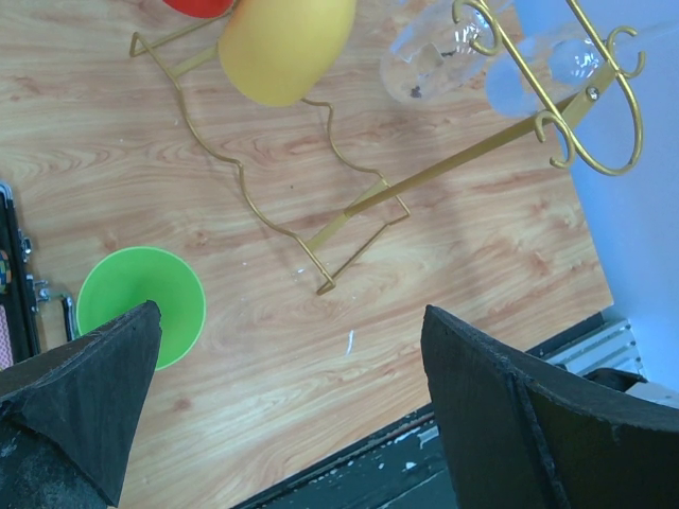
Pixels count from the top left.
Question: If the gripper pushed the green cup sideways away from itself, which way would the green cup slide, right or left, from the camera's view?
(1) right
(2) left
Answer: 2

Question: In the unaltered camera image, is the green cup to the right or left of the gripper?
(1) left
(2) right
Answer: 1

